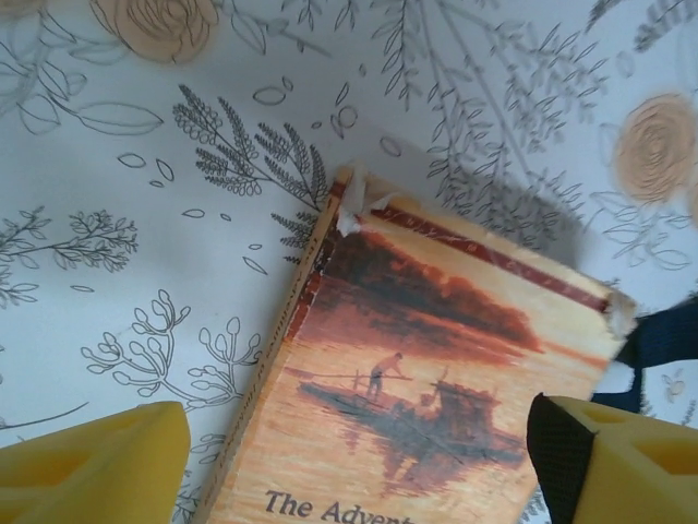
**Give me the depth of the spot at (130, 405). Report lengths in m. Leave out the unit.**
0.136

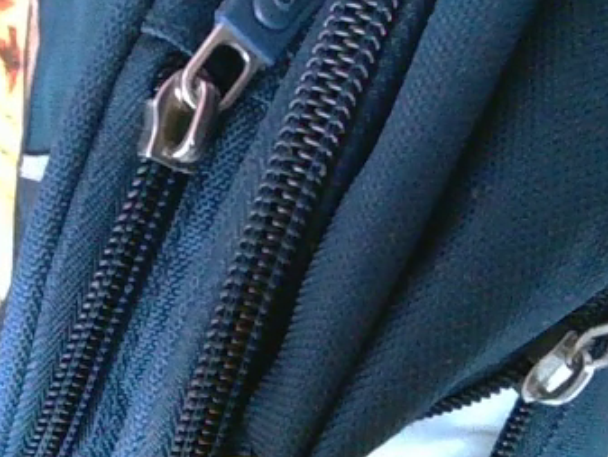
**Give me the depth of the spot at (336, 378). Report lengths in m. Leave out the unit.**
0.079

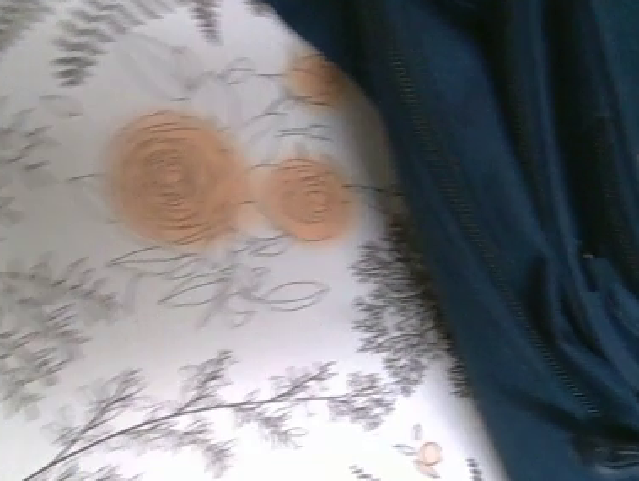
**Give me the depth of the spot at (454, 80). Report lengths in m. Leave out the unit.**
0.186

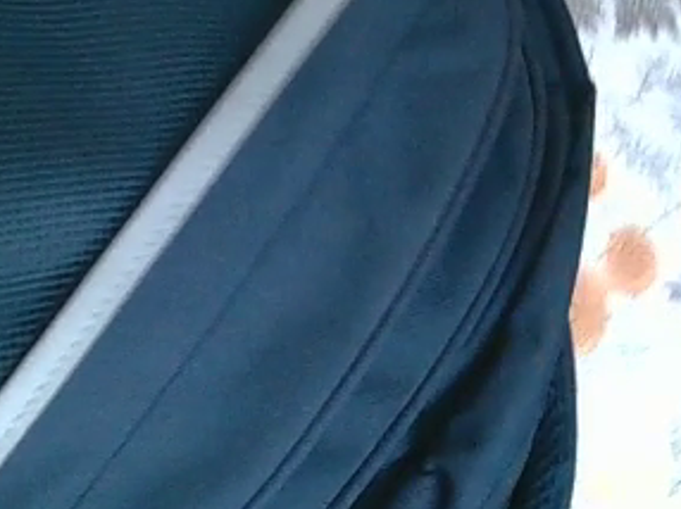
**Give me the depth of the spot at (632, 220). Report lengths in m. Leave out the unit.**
0.381

